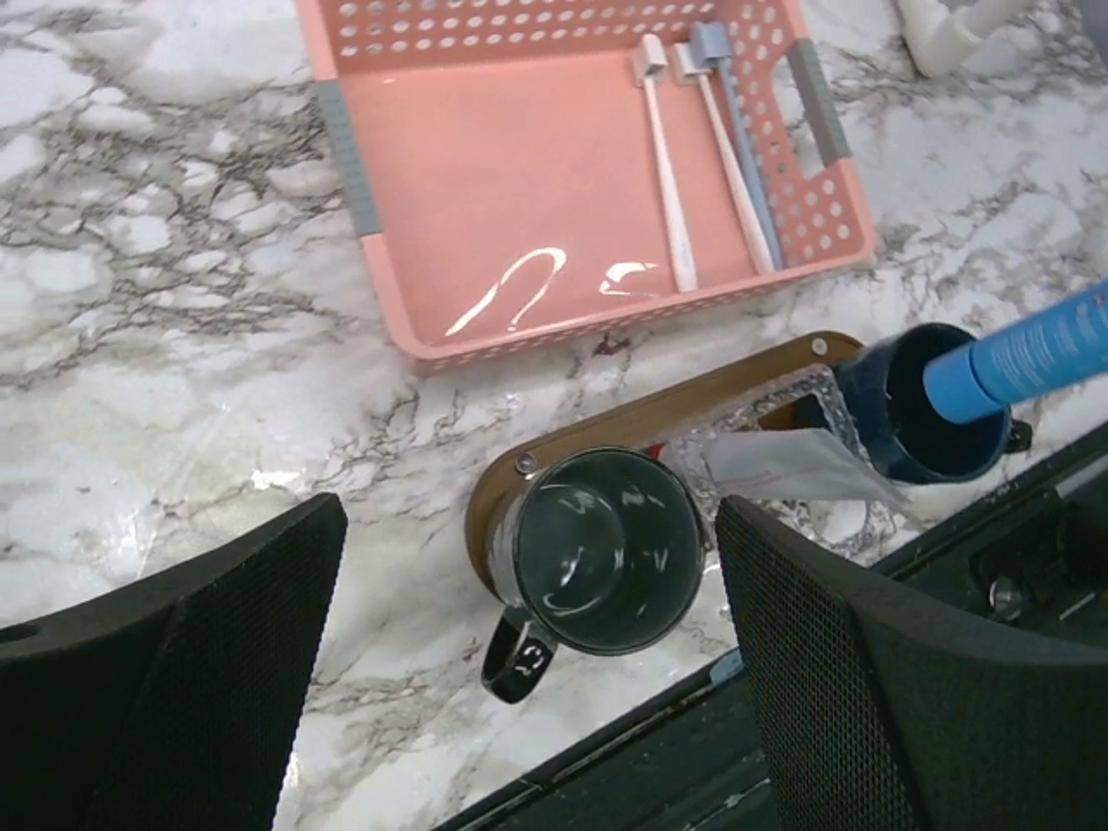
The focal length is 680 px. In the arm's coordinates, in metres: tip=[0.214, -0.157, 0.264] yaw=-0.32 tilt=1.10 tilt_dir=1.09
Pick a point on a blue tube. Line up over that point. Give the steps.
Blue tube: at (1051, 350)
Going straight down, the gripper lands at: (415, 540)
Gap right in the image ≈ 0.198 m
Gap up in the image ≈ 0.063 m
Image right, in the arm's axes = (cos(yaw), sin(yaw)) = (cos(-0.32), sin(-0.32)) = (0.949, -0.315)
Image up, in the arm's axes = (-sin(yaw), cos(yaw)) = (0.315, 0.949)
Move = gap right · image right + gap up · image up = 0.198 · (0.949, -0.315) + 0.063 · (0.315, 0.949) = (0.208, -0.003) m
Target = tip + move = (0.214, -0.157) + (0.208, -0.003) = (0.422, -0.160) m
Length of the move = √(0.208² + (-0.003)²) = 0.208 m
Already lined up (within 0.02 m)? 0.208 ≥ 0.02, so no
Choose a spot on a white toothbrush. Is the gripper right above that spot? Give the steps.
White toothbrush: at (648, 59)
Going straight down, the gripper lands at: (415, 540)
Gap right in the image ≈ 0.135 m
Gap up in the image ≈ 0.315 m
Image right, in the arm's axes = (cos(yaw), sin(yaw)) = (cos(-0.32), sin(-0.32)) = (0.949, -0.315)
Image up, in the arm's axes = (-sin(yaw), cos(yaw)) = (0.315, 0.949)
Move = gap right · image right + gap up · image up = 0.135 · (0.949, -0.315) + 0.315 · (0.315, 0.949) = (0.227, 0.256) m
Target = tip + move = (0.214, -0.157) + (0.227, 0.256) = (0.441, 0.099) m
Length of the move = √(0.227² + 0.256²) = 0.342 m
Lined up (within 0.02 m)? 0.342 ≥ 0.02, so no
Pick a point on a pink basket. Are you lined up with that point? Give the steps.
Pink basket: at (490, 116)
Going straight down, the gripper lands at: (415, 540)
Gap right in the image ≈ 0.034 m
Gap up in the image ≈ 0.268 m
Image right, in the arm's axes = (cos(yaw), sin(yaw)) = (cos(-0.32), sin(-0.32)) = (0.949, -0.315)
Image up, in the arm's axes = (-sin(yaw), cos(yaw)) = (0.315, 0.949)
Move = gap right · image right + gap up · image up = 0.034 · (0.949, -0.315) + 0.268 · (0.315, 0.949) = (0.117, 0.244) m
Target = tip + move = (0.214, -0.157) + (0.117, 0.244) = (0.331, 0.087) m
Length of the move = √(0.117² + 0.244²) = 0.271 m
Lined up (within 0.02 m)? 0.271 ≥ 0.02, so no
